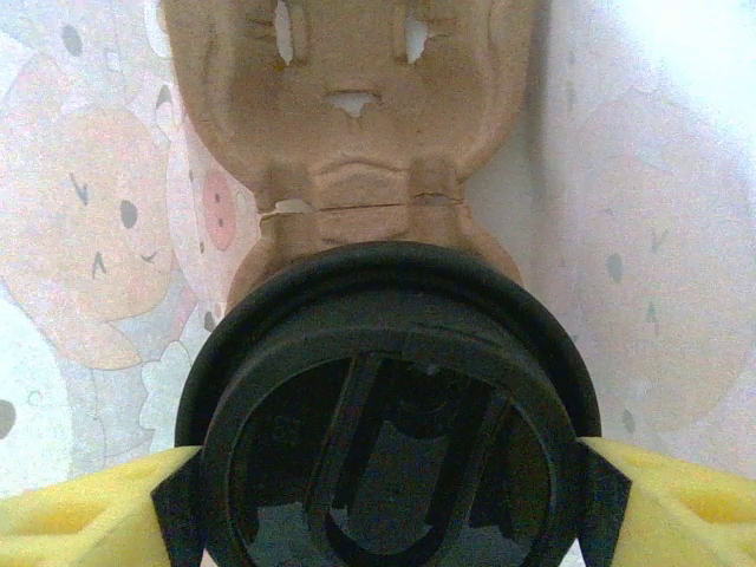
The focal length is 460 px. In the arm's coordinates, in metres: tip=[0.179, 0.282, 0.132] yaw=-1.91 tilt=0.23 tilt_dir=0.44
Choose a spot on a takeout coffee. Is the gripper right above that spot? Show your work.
Takeout coffee: pixel (390, 390)
Spot straight below the gripper: (390, 464)
Error right in the picture ~ 0.001 m
Error up in the picture ~ 0.019 m
Picture right, in the arm's axes = (cos(yaw), sin(yaw)) = (cos(-1.91), sin(-1.91)) = (-0.333, -0.943)
Picture up, in the arm's axes = (-sin(yaw), cos(yaw)) = (0.943, -0.333)
Move = error right * picture right + error up * picture up = 0.001 * (-0.333, -0.943) + 0.019 * (0.943, -0.333) = (0.018, -0.007) m
New position = tip + move = (0.179, 0.282) + (0.018, -0.007) = (0.197, 0.275) m
Distance to move = sqrt(0.018**2 + (-0.007)**2) = 0.019 m
Lined up (within 0.02 m)? 0.019 < 0.02, so yes
